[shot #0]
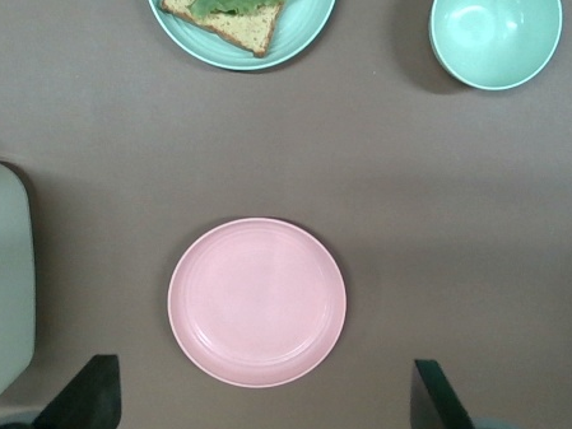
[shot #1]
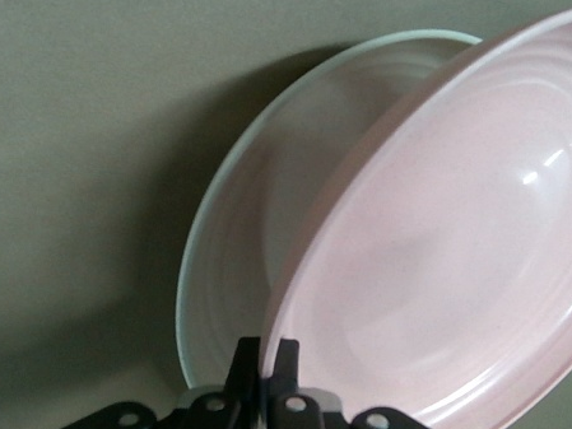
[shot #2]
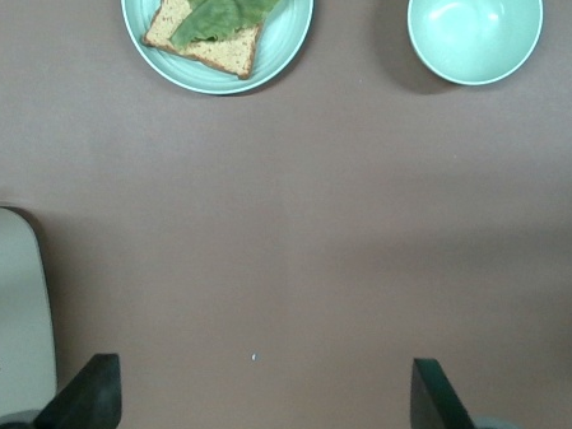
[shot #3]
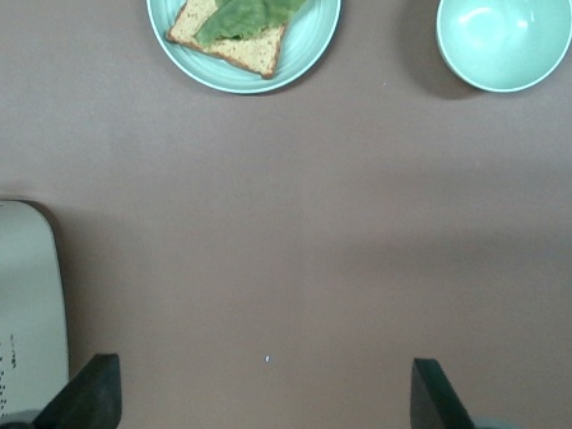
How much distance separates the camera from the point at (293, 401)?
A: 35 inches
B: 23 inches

B

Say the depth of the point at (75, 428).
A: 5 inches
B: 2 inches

A

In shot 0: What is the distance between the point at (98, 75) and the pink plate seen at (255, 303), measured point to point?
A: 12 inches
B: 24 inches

A

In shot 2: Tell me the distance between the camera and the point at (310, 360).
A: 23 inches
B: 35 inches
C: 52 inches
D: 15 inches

A

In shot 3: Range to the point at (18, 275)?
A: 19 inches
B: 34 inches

A

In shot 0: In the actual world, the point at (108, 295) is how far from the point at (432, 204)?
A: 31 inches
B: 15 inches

B

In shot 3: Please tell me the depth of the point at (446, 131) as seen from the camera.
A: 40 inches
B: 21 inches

B

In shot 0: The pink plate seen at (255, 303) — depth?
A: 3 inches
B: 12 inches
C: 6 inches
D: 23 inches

D

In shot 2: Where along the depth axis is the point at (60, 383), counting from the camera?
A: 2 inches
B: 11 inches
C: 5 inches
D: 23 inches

D

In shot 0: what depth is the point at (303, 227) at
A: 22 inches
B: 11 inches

A

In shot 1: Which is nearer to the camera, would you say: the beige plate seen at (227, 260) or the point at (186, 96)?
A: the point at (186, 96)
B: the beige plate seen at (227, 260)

A

